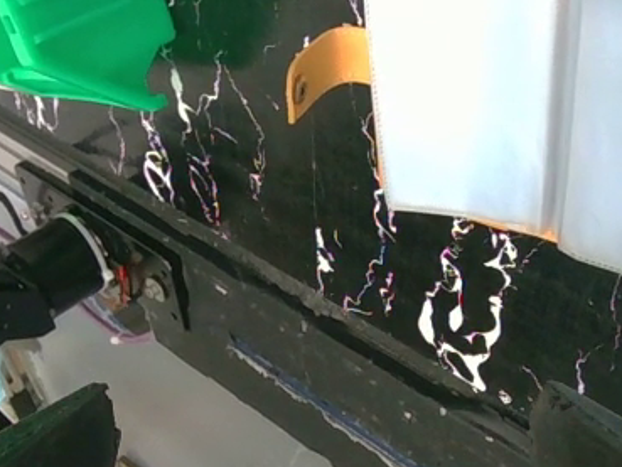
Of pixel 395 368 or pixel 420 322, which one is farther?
pixel 395 368

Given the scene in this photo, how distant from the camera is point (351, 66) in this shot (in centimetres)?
28.5

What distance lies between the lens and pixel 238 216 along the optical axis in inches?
15.88

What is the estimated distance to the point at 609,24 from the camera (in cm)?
19.7

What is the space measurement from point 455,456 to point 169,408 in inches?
13.82

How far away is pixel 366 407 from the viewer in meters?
0.409

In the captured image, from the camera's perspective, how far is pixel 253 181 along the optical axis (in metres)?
0.375

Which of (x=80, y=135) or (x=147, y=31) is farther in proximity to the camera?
(x=80, y=135)

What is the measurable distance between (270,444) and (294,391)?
0.300 feet

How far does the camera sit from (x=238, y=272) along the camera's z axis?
43.7 cm

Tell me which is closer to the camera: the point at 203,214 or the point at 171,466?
the point at 203,214

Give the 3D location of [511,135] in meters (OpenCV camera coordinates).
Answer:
(0.065, -0.031, 0.238)

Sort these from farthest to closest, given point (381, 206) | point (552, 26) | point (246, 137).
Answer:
point (246, 137)
point (381, 206)
point (552, 26)

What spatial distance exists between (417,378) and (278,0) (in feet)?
0.615

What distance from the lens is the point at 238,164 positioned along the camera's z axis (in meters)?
0.378

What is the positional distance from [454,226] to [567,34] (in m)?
0.097

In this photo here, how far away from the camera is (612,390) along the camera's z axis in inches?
10.73

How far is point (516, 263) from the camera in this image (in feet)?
0.907

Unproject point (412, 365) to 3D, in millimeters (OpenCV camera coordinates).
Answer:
(50, 66, 358)

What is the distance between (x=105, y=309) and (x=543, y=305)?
45.3 cm

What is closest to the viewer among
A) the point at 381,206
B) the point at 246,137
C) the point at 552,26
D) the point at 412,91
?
the point at 552,26

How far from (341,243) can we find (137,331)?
0.309 m

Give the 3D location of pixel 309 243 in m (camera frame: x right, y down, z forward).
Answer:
(-0.001, 0.006, 0.367)
